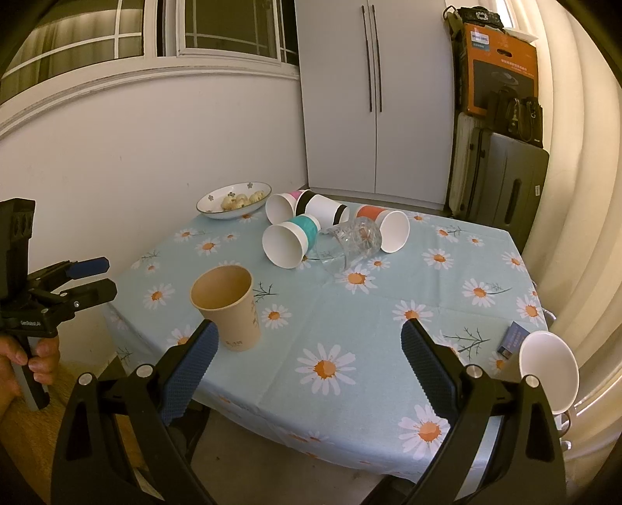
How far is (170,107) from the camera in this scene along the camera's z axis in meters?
0.626

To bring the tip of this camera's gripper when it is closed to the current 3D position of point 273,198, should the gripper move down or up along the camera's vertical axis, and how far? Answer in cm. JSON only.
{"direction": "up", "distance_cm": 16.0}

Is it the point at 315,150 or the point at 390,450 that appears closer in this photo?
the point at 390,450

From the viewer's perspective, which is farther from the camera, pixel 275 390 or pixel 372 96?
pixel 372 96

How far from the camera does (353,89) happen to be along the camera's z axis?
122.1 centimetres

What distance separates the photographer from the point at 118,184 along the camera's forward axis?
0.548m

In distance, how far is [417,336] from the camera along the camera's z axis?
0.089 m

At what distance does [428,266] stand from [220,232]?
1.419 feet

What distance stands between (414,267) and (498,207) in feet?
2.822

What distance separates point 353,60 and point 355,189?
3.032 ft

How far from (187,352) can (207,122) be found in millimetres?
1024

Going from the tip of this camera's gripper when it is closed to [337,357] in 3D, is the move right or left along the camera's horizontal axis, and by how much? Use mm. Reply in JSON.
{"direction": "right", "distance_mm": 32}

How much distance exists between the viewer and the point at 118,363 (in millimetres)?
599

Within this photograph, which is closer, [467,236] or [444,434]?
[444,434]

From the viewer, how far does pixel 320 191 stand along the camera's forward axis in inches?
69.19

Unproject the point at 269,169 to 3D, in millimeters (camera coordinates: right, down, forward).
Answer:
(-224, -520, 1314)

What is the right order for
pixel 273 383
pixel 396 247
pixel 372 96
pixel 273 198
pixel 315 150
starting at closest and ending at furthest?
pixel 273 383 → pixel 396 247 → pixel 273 198 → pixel 372 96 → pixel 315 150

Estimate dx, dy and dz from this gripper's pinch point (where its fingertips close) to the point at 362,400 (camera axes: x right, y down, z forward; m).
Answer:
(0.054, 0.106, 0.076)

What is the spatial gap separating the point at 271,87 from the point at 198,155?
67.1cm

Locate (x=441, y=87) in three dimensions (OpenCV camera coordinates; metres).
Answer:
(0.799, -1.022, 0.985)

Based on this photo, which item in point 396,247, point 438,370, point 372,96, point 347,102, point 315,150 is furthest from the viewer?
point 315,150

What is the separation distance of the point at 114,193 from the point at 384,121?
1.463 m

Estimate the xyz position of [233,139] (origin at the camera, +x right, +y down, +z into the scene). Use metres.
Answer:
(-0.352, -0.562, 0.989)

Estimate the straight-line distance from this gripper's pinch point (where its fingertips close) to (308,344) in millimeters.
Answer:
155

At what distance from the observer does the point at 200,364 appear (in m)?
0.085

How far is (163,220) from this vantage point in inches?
29.73

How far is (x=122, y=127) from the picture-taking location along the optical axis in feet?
1.604
